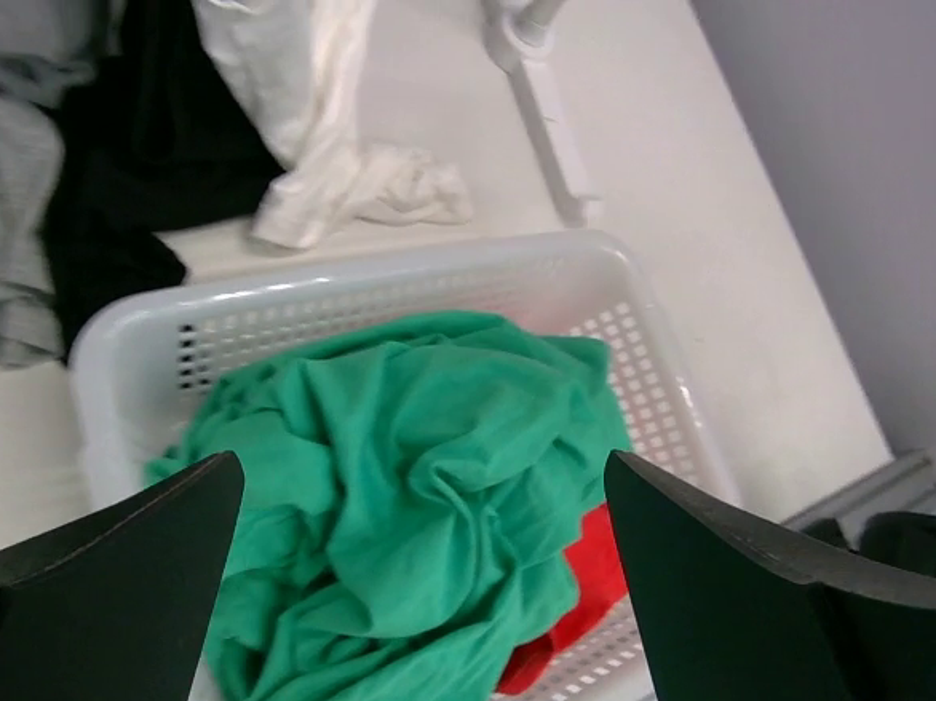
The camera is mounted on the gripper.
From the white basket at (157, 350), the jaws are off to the right as seen in the photo.
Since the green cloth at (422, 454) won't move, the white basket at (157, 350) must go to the right in the image to meet it.
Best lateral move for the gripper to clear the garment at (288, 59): right.
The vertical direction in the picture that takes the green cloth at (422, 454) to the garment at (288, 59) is up.
